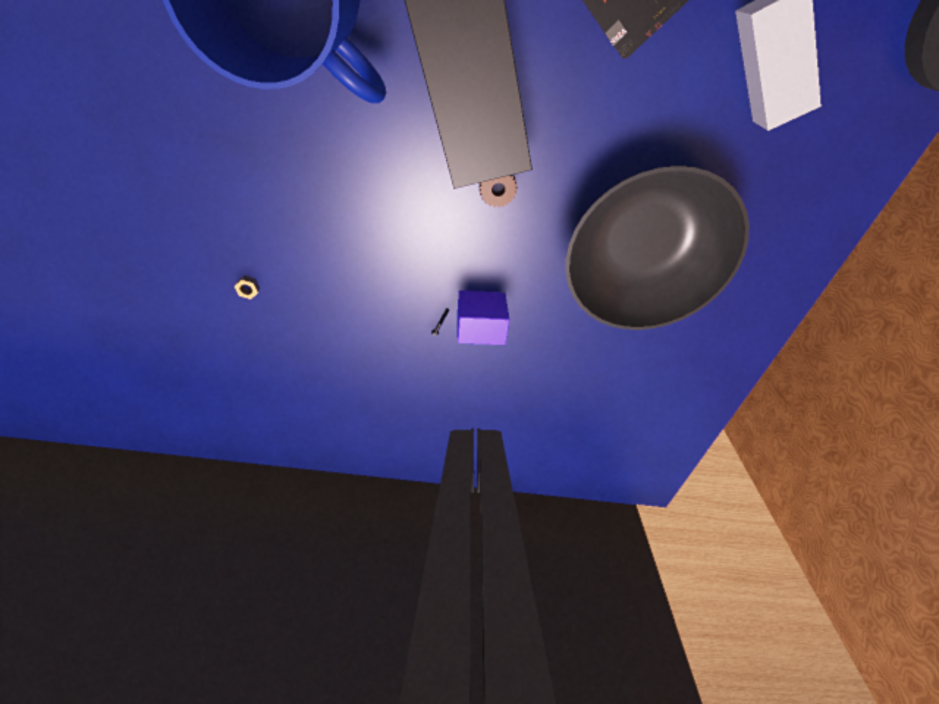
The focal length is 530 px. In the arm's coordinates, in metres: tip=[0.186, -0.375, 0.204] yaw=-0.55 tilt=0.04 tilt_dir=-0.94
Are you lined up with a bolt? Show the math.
Bolt: pixel (440, 321)
Spot straight below the gripper: (460, 168)
Gap right in the picture ≈ -0.019 m
Gap up in the picture ≈ -0.149 m
Picture right, in the arm's axes = (cos(yaw), sin(yaw)) = (cos(-0.55), sin(-0.55)) = (0.853, -0.523)
Picture up, in the arm's axes = (-sin(yaw), cos(yaw)) = (0.523, 0.853)
Move = gap right × picture right + gap up × picture up = -0.019 × (0.853, -0.523) + (-0.149) × (0.523, 0.853) = (-0.094, -0.117) m
New position = tip + move = (0.186, -0.375) + (-0.094, -0.117) = (0.092, -0.492) m
Length of the move = √((-0.094)² + (-0.117)²) = 0.150 m
Lined up (within 0.02 m)? 0.150 ≥ 0.02, so no
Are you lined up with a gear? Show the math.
Gear: pixel (499, 195)
Spot straight below the gripper: (460, 168)
Gap right in the picture ≈ 0.030 m
Gap up in the picture ≈ -0.031 m
Picture right, in the arm's axes = (cos(yaw), sin(yaw)) = (cos(-0.55), sin(-0.55)) = (0.853, -0.523)
Picture up, in the arm's axes = (-sin(yaw), cos(yaw)) = (0.523, 0.853)
Move = gap right × picture right + gap up × picture up = 0.030 × (0.853, -0.523) + (-0.031) × (0.523, 0.853) = (0.009, -0.042) m
New position = tip + move = (0.186, -0.375) + (0.009, -0.042) = (0.195, -0.417) m
Length of the move = √(0.009² + (-0.042)²) = 0.043 m
Lined up (within 0.02 m)? 0.043 ≥ 0.02, so no
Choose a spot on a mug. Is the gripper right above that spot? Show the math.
Mug: pixel (278, 41)
Spot straight below the gripper: (460, 168)
Gap right in the picture ≈ -0.116 m
Gap up in the picture ≈ 0.070 m
Picture right, in the arm's axes = (cos(yaw), sin(yaw)) = (cos(-0.55), sin(-0.55)) = (0.853, -0.523)
Picture up, in the arm's axes = (-sin(yaw), cos(yaw)) = (0.523, 0.853)
Move = gap right × picture right + gap up × picture up = -0.116 × (0.853, -0.523) + 0.070 × (0.523, 0.853) = (-0.062, 0.120) m
New position = tip + move = (0.186, -0.375) + (-0.062, 0.120) = (0.124, -0.255) m
Length of the move = √((-0.062)² + 0.120²) = 0.135 m
Lined up (within 0.02 m)? 0.135 ≥ 0.02, so no
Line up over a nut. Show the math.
Nut: pixel (251, 283)
Spot straight below the gripper: (460, 168)
Gap right in the picture ≈ -0.175 m
Gap up in the picture ≈ -0.104 m
Picture right, in the arm's axes = (cos(yaw), sin(yaw)) = (cos(-0.55), sin(-0.55)) = (0.853, -0.523)
Picture up, in the arm's axes = (-sin(yaw), cos(yaw)) = (0.523, 0.853)
Move = gap right × picture right + gap up × picture up = -0.175 × (0.853, -0.523) + (-0.104) × (0.523, 0.853) = (-0.204, 0.003) m
New position = tip + move = (0.186, -0.375) + (-0.204, 0.003) = (-0.018, -0.372) m
Length of the move = √((-0.204)² + 0.003²) = 0.204 m
Lined up already (within 0.02 m)? 0.204 ≥ 0.02, so no
